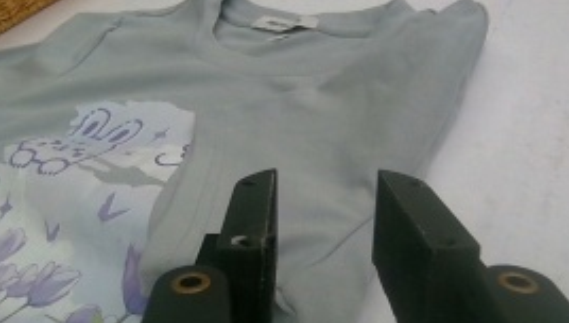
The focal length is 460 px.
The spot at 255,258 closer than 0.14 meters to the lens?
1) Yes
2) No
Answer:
1
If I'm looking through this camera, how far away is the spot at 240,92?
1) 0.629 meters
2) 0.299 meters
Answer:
2
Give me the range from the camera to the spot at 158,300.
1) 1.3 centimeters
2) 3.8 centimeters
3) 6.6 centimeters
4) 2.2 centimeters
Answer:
3
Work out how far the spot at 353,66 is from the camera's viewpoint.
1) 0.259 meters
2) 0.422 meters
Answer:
1
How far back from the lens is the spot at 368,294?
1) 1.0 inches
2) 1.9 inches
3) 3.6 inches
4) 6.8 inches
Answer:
4
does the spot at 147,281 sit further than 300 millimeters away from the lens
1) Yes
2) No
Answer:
2
